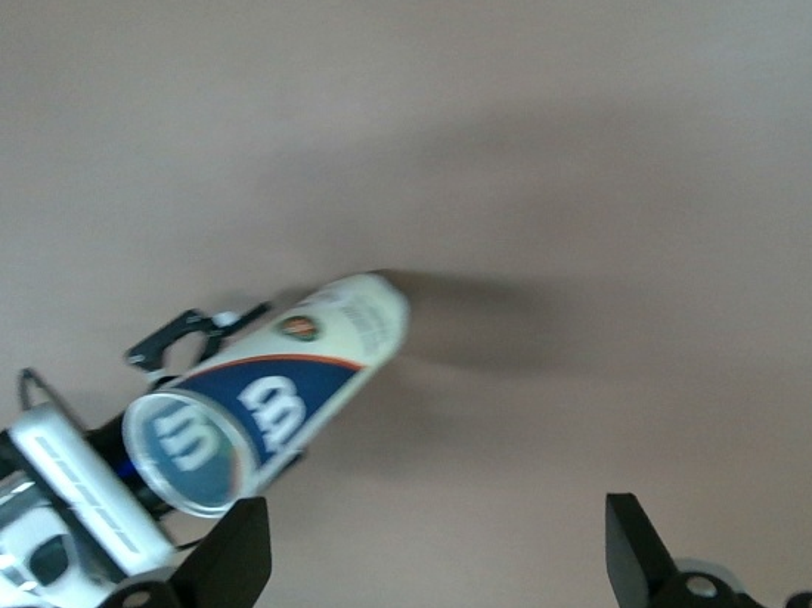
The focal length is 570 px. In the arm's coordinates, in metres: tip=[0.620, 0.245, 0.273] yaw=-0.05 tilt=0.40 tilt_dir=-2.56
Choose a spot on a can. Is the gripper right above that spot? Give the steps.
Can: at (192, 456)
Going straight down, the gripper lands at: (579, 256)
Offset right in the picture ~ -0.202 m
Offset up in the picture ~ -0.094 m
Picture right, in the arm's axes = (cos(yaw), sin(yaw)) = (cos(-0.05), sin(-0.05)) = (0.999, -0.050)
Picture up, in the arm's axes = (-sin(yaw), cos(yaw)) = (0.050, 0.999)
Move = offset right * picture right + offset up * picture up = -0.202 * (0.999, -0.050) + (-0.094) * (0.050, 0.999) = (-0.206, -0.084) m
Goal = tip + move = (0.620, 0.245) + (-0.206, -0.084) = (0.414, 0.161) m
Length of the move = sqrt((-0.206)**2 + (-0.084)**2) = 0.222 m
Lined up (within 0.02 m)? 0.222 >= 0.02, so no
